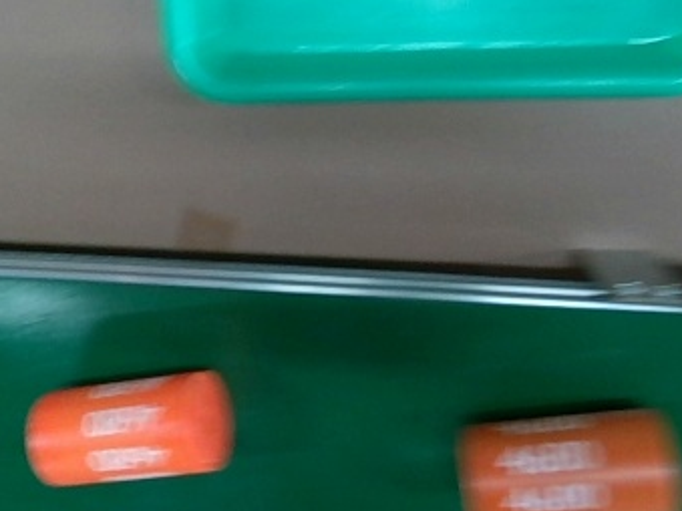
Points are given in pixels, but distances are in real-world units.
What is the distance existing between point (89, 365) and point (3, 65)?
0.162m

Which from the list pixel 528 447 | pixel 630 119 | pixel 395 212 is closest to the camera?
pixel 528 447

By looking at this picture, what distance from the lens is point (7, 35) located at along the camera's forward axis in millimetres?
389

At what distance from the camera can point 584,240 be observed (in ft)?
1.276

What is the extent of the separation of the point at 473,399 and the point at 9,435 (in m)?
0.235

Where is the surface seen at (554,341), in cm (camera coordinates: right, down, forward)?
(9.1, 3.7, 33.8)

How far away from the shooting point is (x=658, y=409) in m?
0.344

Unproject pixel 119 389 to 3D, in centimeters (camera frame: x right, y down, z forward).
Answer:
(-10.4, 6.3, 35.8)

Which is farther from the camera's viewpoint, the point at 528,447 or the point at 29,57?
the point at 29,57

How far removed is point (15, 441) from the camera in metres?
0.388

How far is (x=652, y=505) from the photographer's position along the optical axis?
328 millimetres

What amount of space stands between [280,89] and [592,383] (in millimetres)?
191

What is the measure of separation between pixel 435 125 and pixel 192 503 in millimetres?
223

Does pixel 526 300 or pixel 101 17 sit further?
pixel 101 17

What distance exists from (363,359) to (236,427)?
0.073 metres

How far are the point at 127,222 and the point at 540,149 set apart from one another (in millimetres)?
214

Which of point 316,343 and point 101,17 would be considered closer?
point 316,343

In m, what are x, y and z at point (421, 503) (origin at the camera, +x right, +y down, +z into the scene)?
(0.038, 0.119, 0.370)

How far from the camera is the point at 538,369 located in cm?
34.3

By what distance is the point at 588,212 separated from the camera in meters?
0.385

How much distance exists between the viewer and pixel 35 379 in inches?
14.75

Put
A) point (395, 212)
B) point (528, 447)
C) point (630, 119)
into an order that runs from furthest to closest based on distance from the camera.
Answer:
point (395, 212) → point (630, 119) → point (528, 447)

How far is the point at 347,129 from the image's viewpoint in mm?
385
